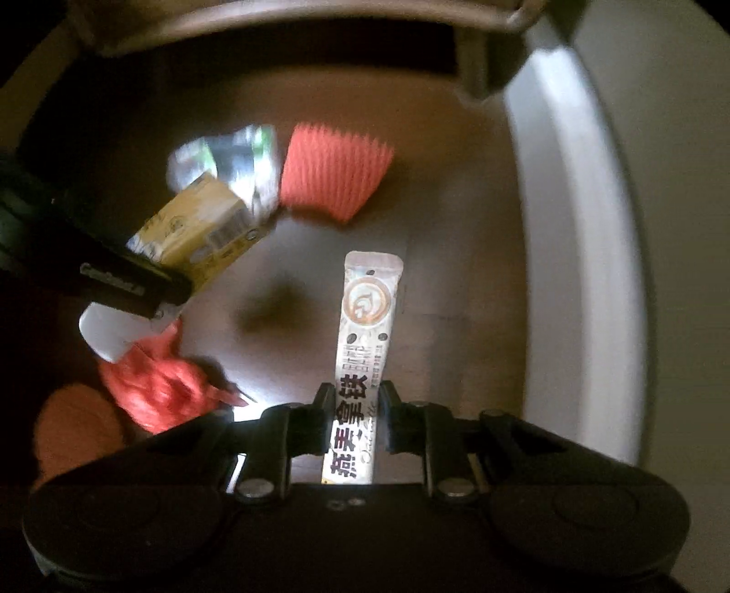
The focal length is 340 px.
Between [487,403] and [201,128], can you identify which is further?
[201,128]

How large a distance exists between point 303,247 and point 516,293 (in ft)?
0.733

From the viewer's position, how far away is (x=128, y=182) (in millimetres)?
364

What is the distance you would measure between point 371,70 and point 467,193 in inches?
8.53

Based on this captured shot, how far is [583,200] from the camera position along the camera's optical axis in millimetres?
235

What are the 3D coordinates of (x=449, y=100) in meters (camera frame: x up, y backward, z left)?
(0.266, -0.362, -0.127)

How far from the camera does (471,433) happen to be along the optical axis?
85 millimetres

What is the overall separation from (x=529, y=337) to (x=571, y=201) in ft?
0.459

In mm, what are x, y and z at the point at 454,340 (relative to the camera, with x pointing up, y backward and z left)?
(-31, -319, -101)

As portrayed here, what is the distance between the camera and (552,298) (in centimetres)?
27.1

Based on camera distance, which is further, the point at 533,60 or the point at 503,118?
the point at 503,118

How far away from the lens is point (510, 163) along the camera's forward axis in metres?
0.343

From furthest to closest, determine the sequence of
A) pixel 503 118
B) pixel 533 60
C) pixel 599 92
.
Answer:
pixel 503 118, pixel 533 60, pixel 599 92

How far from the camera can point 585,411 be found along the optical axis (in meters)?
0.209

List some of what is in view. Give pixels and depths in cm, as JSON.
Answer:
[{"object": "crumpled red plastic bag", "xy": [155, 392], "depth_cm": 24.1}]

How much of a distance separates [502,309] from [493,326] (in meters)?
0.020

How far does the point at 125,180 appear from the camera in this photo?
36.5 centimetres

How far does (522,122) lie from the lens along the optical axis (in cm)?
31.0
